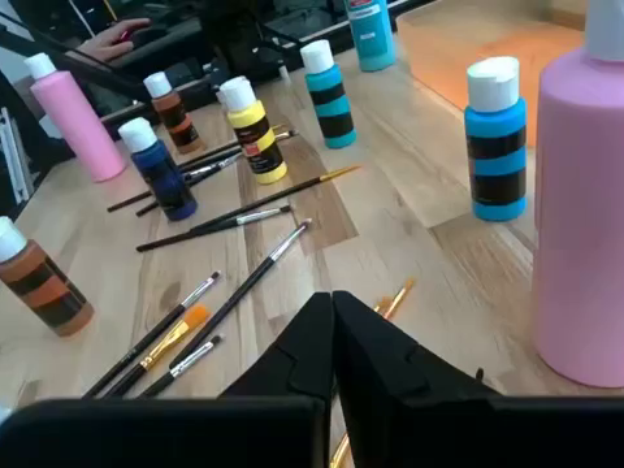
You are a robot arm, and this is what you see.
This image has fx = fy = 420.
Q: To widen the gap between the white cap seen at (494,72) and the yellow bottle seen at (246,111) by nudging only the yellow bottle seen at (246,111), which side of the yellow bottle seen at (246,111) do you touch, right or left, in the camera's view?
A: Right
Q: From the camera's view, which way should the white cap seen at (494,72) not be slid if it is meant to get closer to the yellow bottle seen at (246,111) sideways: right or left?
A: Right
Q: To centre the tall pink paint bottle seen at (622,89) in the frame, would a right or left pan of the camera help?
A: Right
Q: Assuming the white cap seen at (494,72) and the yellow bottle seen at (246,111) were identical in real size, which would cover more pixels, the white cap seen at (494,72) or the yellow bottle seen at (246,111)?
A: The white cap
